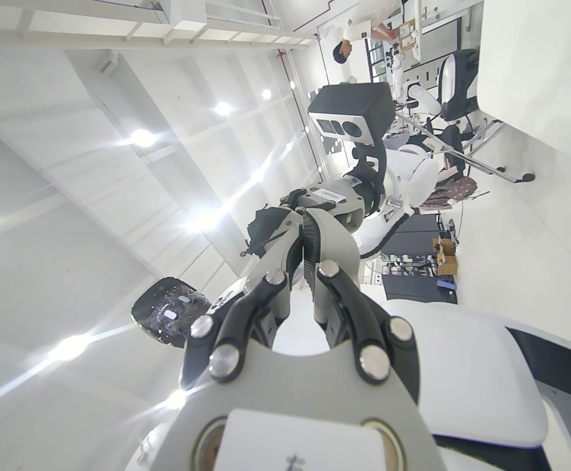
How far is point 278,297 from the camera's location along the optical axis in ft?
0.269

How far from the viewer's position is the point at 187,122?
381.7 centimetres

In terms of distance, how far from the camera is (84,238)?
9.401 ft

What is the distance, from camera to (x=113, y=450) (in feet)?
9.314

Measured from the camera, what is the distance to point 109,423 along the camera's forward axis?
9.291 feet

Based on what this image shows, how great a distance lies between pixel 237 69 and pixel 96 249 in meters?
4.532

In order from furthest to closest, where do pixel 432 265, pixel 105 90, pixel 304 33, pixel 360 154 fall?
pixel 304 33 > pixel 432 265 > pixel 105 90 > pixel 360 154

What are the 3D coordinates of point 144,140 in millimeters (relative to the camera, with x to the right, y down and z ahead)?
(-2746, -1393, 3459)

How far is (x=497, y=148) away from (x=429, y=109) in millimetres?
927

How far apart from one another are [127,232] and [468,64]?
4.991 meters

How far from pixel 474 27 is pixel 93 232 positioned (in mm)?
5437

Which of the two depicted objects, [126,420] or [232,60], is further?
[232,60]

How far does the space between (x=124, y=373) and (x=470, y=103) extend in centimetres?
587.5

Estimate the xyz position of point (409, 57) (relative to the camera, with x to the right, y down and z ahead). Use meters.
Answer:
(1.272, -1.944, 2.373)

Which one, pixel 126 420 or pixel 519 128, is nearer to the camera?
pixel 519 128

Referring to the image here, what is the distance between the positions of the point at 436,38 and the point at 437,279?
4.214 m

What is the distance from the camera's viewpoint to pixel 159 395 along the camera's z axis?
10.921 feet

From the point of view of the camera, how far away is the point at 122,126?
328.7 centimetres

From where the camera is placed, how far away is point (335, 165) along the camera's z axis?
698.9 centimetres

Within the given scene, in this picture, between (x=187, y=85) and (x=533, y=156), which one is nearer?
(x=533, y=156)

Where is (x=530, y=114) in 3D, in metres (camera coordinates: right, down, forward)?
(0.339, -0.158, 0.295)

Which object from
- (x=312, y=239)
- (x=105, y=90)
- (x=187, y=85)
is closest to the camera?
(x=312, y=239)

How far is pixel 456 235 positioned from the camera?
3.762 metres
